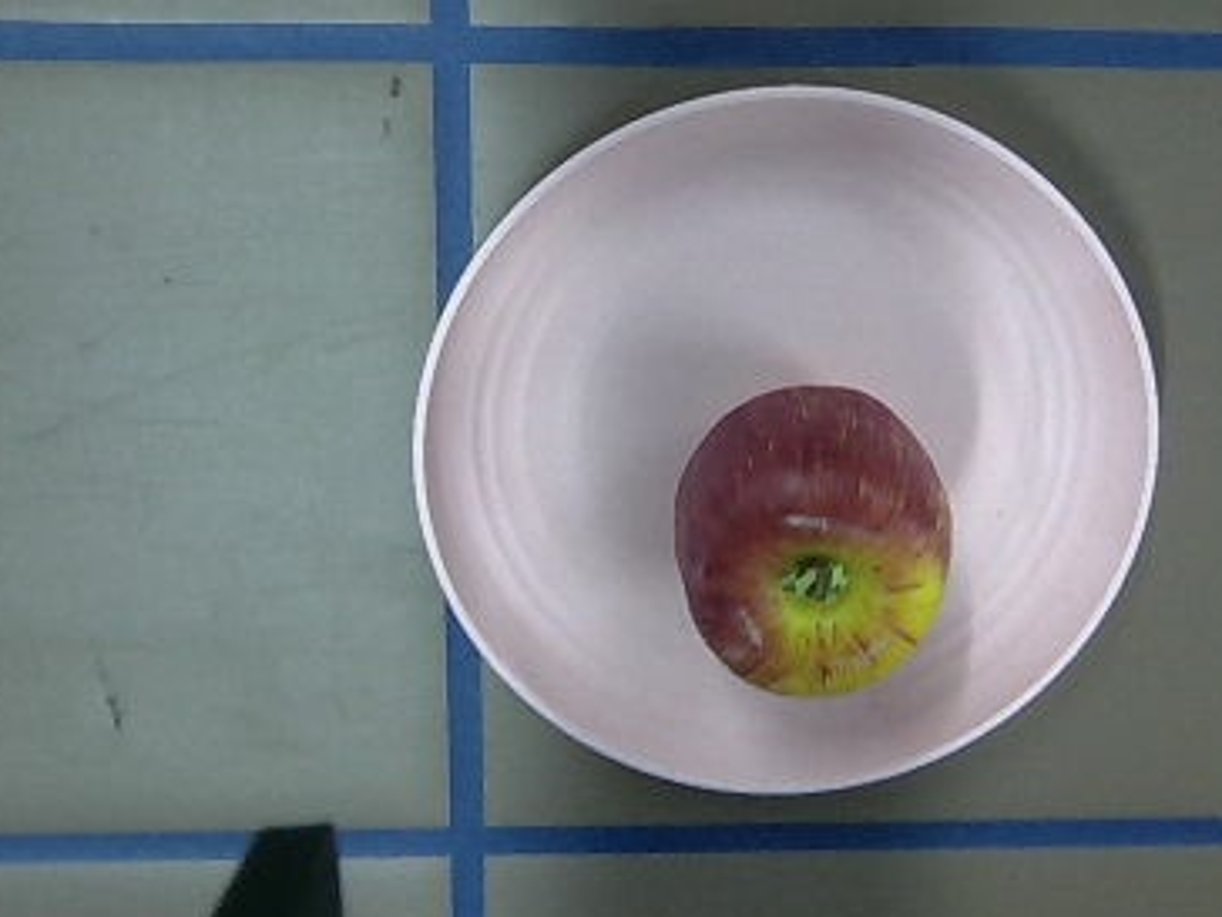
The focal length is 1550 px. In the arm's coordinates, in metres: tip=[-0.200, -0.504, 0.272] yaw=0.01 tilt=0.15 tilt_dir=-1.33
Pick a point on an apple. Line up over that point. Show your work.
Apple: pixel (814, 508)
Spot straight below the gripper: (694, 259)
Offset right in the picture ~ 0.026 m
Offset up in the picture ~ -0.047 m
Picture right, in the arm's axes = (cos(yaw), sin(yaw)) = (cos(0.01), sin(0.01)) = (1.000, 0.010)
Picture up, in the arm's axes = (-sin(yaw), cos(yaw)) = (-0.010, 1.000)
Move = offset right * picture right + offset up * picture up = 0.026 * (1.000, 0.010) + (-0.047) * (-0.010, 1.000) = (0.026, -0.047) m
Goal = tip + move = (-0.200, -0.504) + (0.026, -0.047) = (-0.174, -0.551) m
Distance to move = sqrt(0.026**2 + (-0.047)**2) = 0.054 m
Lined up before moving (within 0.02 m)? 0.054 >= 0.02, so no
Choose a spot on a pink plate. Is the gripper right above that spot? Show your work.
Pink plate: pixel (753, 240)
Spot straight below the gripper: (694, 259)
Offset right in the picture ~ 0.016 m
Offset up in the picture ~ 0.005 m
Picture right, in the arm's axes = (cos(yaw), sin(yaw)) = (cos(0.01), sin(0.01)) = (1.000, 0.010)
Picture up, in the arm's axes = (-sin(yaw), cos(yaw)) = (-0.010, 1.000)
Move = offset right * picture right + offset up * picture up = 0.016 * (1.000, 0.010) + 0.005 * (-0.010, 1.000) = (0.016, 0.005) m
Goal = tip + move = (-0.200, -0.504) + (0.016, 0.005) = (-0.184, -0.499) m
Distance to move = sqrt(0.016**2 + 0.005**2) = 0.017 m
Lined up (within 0.02 m)? 0.017 < 0.02, so yes
